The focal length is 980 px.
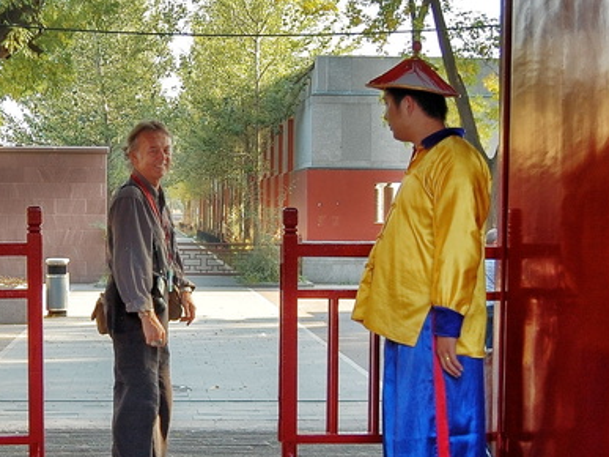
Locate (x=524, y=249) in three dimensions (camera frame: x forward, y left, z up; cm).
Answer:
(411, -89, -9)

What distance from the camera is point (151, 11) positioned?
28.9 m

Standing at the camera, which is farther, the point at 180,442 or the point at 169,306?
the point at 180,442

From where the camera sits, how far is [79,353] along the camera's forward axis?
10.5 meters

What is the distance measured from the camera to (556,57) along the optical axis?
393 cm

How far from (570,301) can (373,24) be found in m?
10.0

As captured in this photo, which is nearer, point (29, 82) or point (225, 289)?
point (29, 82)

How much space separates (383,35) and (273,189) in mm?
19075

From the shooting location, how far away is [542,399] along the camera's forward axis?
3.91 metres

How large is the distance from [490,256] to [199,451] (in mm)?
2562

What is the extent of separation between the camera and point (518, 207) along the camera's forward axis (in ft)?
13.7

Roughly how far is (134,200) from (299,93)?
21.2 metres

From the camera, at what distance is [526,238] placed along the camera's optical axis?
410 centimetres

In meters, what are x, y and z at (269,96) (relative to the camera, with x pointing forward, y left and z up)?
(25.89, 0.93, 3.44)

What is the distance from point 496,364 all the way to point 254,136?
21675 mm

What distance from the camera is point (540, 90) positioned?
4072 millimetres

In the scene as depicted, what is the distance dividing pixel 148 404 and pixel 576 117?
226 centimetres

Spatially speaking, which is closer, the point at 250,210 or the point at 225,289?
the point at 225,289

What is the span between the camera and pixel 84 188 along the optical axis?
19.6m

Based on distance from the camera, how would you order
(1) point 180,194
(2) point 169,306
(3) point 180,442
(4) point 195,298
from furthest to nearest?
(1) point 180,194, (4) point 195,298, (3) point 180,442, (2) point 169,306

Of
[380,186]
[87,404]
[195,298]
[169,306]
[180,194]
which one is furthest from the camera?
[180,194]

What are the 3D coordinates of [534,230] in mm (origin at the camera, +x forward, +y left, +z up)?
(4043, -910, -13)

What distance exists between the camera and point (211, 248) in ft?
87.0
